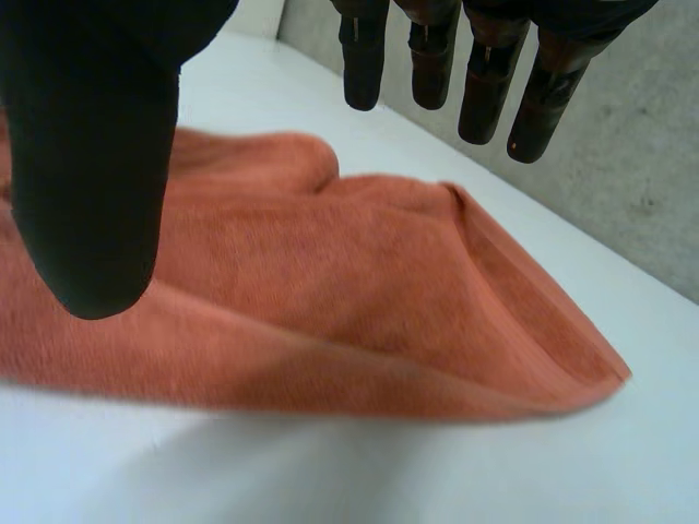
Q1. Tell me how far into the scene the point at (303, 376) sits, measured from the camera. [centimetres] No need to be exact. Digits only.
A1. 24

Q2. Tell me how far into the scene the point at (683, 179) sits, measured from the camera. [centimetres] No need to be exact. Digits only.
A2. 53

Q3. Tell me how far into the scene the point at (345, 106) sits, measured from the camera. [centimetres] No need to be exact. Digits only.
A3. 70

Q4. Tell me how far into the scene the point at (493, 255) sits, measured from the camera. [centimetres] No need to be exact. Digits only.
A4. 35

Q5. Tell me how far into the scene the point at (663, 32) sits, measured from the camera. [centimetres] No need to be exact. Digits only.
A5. 52

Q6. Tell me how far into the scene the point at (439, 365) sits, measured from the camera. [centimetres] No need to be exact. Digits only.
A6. 28

